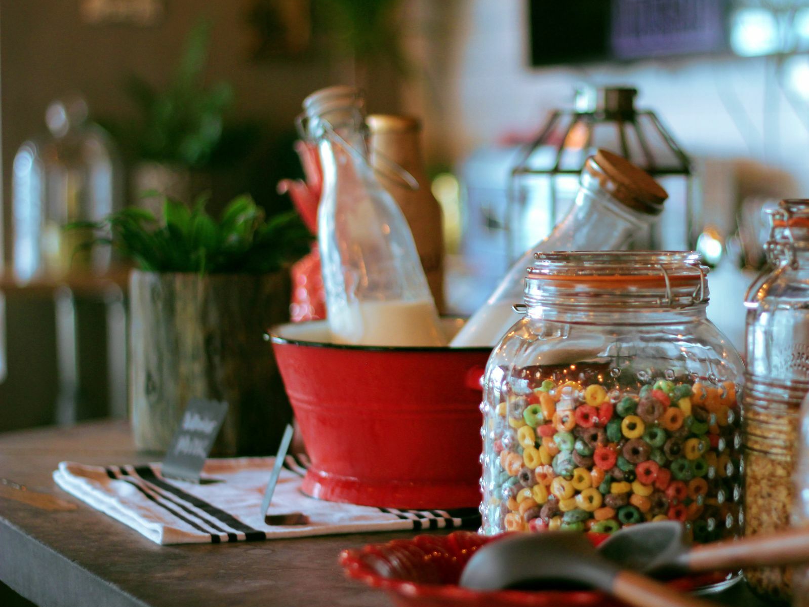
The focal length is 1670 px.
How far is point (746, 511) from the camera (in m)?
1.033
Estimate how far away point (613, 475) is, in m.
1.017
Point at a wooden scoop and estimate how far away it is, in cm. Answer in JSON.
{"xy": [758, 549], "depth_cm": 86.0}
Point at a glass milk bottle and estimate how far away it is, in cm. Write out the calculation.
Pixel: (363, 237)
Endpoints: (323, 89), (394, 344)
Apparent span = √((394 - 323)² + (344 - 89)²) = 265 px
Physical span ≈ 20.9 cm
Distance from the camera = focal length × physical span / apparent span = 1670 × 20.9 / 265 = 131.7 cm
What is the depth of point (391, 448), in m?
1.229
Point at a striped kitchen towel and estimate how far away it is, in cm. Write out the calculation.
Pixel: (232, 504)
Endpoints: (52, 477), (478, 522)
Apparent span = √((478 - 52)² + (522 - 477)²) = 428 px
Physical span ≈ 32.4 cm
Distance from the camera = focal length × physical span / apparent span = 1670 × 32.4 / 428 = 126.4 cm
